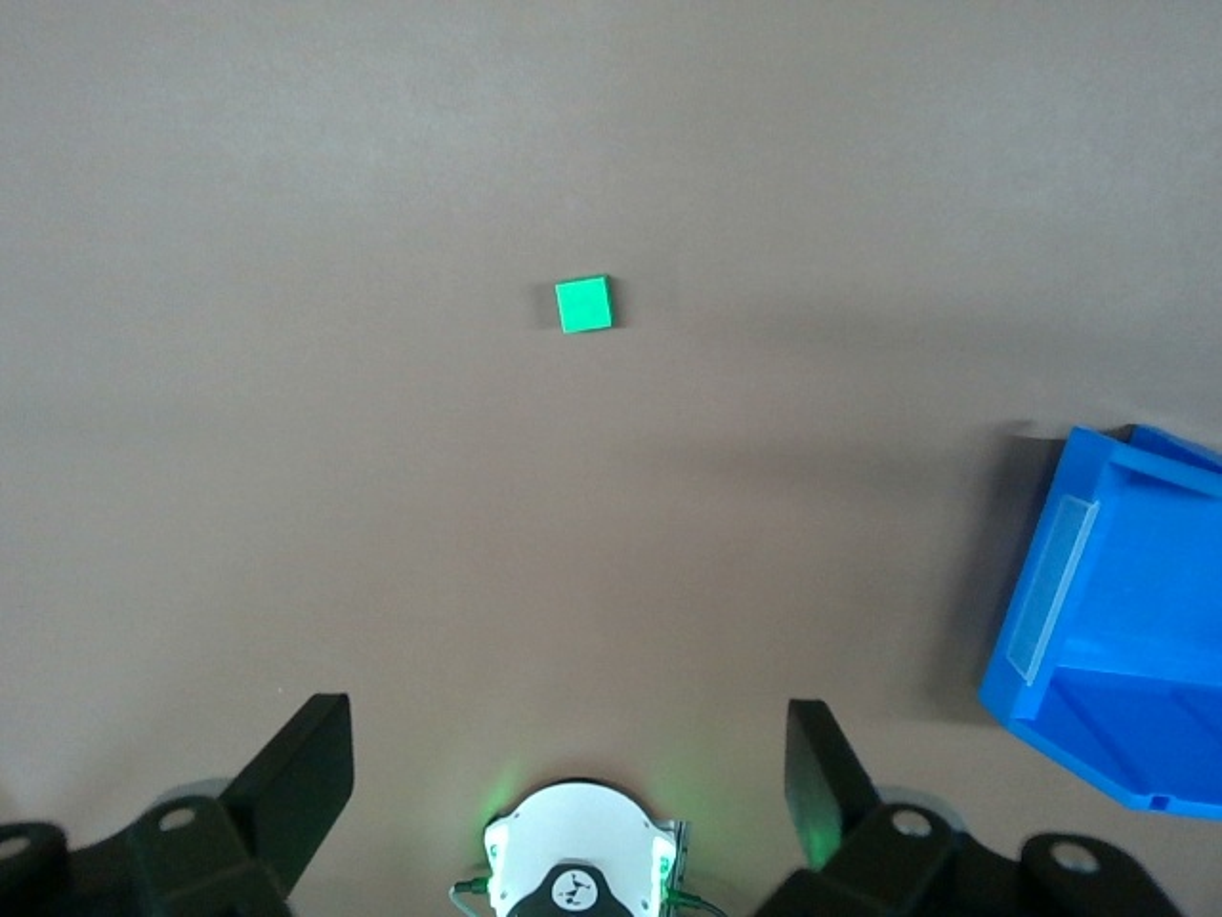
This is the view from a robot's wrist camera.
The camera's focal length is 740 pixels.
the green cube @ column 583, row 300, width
37 mm
